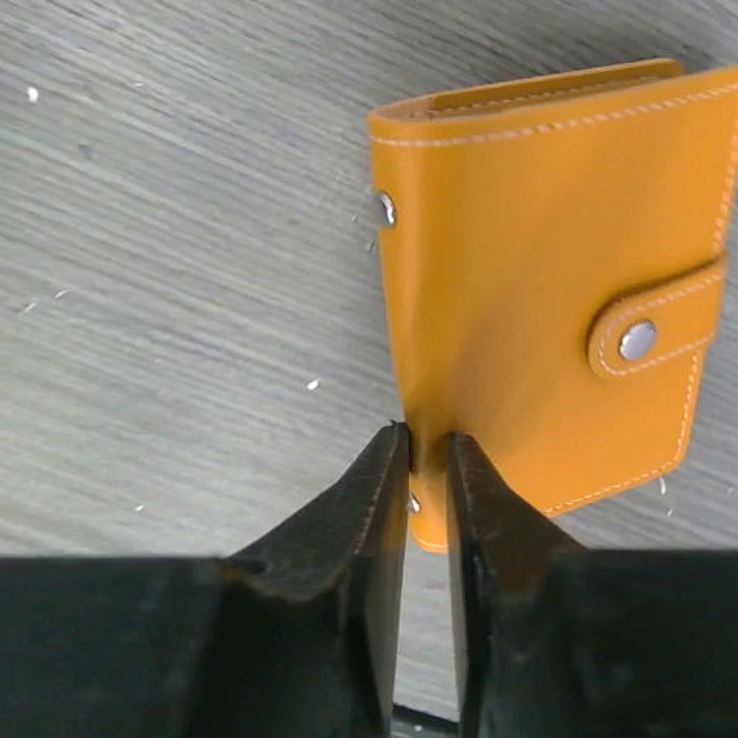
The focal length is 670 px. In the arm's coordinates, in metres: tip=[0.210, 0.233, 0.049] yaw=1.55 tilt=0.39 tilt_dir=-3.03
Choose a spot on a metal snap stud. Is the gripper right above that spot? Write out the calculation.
Metal snap stud: at (637, 339)
Spot straight below the gripper: (422, 446)
Error right in the image ~ 0.047 m
Error up in the image ~ 0.023 m
Image right, in the arm's axes = (cos(yaw), sin(yaw)) = (cos(1.55), sin(1.55)) = (0.021, 1.000)
Image up, in the arm's axes = (-sin(yaw), cos(yaw)) = (-1.000, 0.021)
Move = error right * image right + error up * image up = 0.047 * (0.021, 1.000) + 0.023 * (-1.000, 0.021) = (-0.022, 0.047) m
Goal = tip + move = (0.210, 0.233) + (-0.022, 0.047) = (0.188, 0.280) m
Distance to move = sqrt((-0.022)**2 + 0.047**2) = 0.052 m
Lined up (within 0.02 m)? 0.052 >= 0.02, so no
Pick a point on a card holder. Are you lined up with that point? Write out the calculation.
Card holder: at (555, 177)
Spot straight below the gripper: (422, 446)
Error right in the image ~ 0.025 m
Error up in the image ~ 0.059 m
Image right, in the arm's axes = (cos(yaw), sin(yaw)) = (cos(1.55), sin(1.55)) = (0.021, 1.000)
Image up, in the arm's axes = (-sin(yaw), cos(yaw)) = (-1.000, 0.021)
Move = error right * image right + error up * image up = 0.025 * (0.021, 1.000) + 0.059 * (-1.000, 0.021) = (-0.058, 0.026) m
Goal = tip + move = (0.210, 0.233) + (-0.058, 0.026) = (0.152, 0.259) m
Distance to move = sqrt((-0.058)**2 + 0.026**2) = 0.064 m
Lined up (within 0.02 m)? 0.064 >= 0.02, so no
